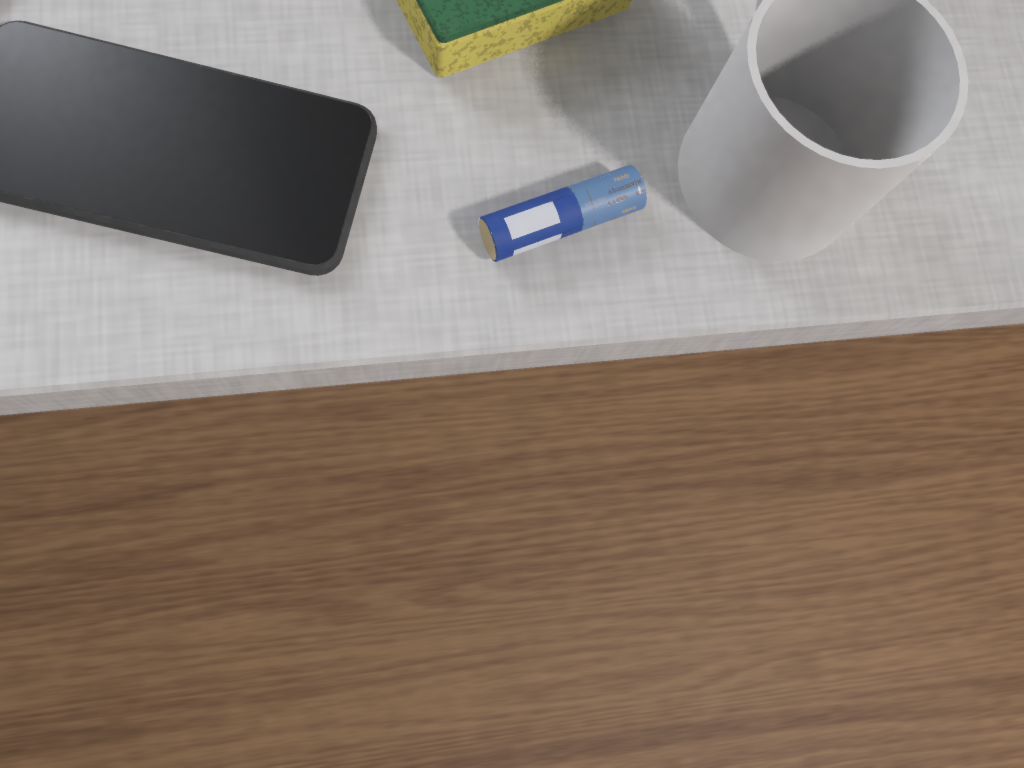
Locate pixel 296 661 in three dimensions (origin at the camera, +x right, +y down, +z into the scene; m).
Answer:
(-0.280, 0.361, 1.164)

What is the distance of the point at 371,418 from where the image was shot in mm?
1256

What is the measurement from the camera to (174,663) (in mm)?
1147

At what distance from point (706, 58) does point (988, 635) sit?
1180 millimetres

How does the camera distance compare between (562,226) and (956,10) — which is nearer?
(562,226)

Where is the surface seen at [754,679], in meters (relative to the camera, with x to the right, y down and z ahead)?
(0.331, 0.404, 1.224)

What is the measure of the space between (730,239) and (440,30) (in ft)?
0.459

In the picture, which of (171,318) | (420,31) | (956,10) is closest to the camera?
(171,318)

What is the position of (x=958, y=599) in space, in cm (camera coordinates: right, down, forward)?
(64.1, 30.9, 128.5)

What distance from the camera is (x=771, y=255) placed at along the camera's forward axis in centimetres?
36.1

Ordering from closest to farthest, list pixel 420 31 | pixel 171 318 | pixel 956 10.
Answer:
1. pixel 171 318
2. pixel 420 31
3. pixel 956 10

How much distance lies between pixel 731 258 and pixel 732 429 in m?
0.981

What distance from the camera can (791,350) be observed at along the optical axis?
1.354 meters

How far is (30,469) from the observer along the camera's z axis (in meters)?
1.187

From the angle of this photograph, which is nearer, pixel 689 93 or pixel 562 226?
pixel 562 226

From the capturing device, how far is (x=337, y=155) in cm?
34.8

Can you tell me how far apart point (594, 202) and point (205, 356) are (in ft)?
0.517

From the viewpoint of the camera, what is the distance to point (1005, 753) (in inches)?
48.70

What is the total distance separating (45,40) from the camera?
13.65 inches

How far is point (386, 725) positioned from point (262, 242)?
3.152 feet

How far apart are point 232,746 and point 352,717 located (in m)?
0.152

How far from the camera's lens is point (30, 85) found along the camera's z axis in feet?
1.120
